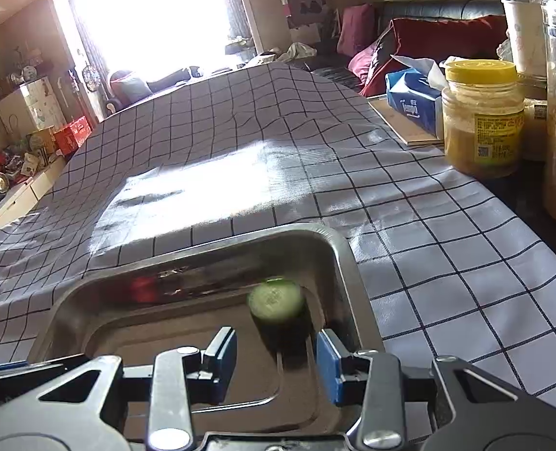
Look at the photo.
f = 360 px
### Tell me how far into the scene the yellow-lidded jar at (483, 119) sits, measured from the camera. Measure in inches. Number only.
11.0

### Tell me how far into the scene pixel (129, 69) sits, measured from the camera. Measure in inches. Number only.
153.5

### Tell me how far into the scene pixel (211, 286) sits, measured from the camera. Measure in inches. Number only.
10.7

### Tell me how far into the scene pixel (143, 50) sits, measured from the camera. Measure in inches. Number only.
150.7

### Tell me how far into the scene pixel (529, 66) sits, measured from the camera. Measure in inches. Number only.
10.8

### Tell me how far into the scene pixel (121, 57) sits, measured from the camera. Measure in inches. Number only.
149.5

